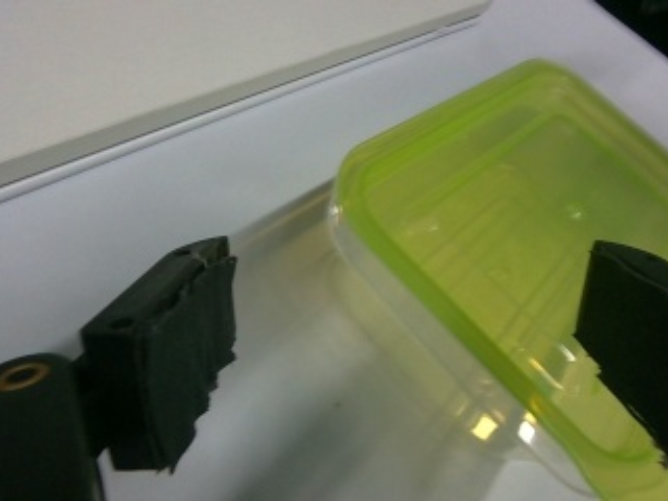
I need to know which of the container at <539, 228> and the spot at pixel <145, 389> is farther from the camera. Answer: The container at <539, 228>
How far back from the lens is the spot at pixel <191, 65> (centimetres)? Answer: Approx. 17.3 centimetres
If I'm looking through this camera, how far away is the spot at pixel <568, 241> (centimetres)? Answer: Approx. 20.4 centimetres
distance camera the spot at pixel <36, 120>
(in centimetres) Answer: Approx. 14.1 centimetres
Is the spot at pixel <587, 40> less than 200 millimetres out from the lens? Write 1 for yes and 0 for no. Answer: 0
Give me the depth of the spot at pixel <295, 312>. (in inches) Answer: Approx. 5.8 inches
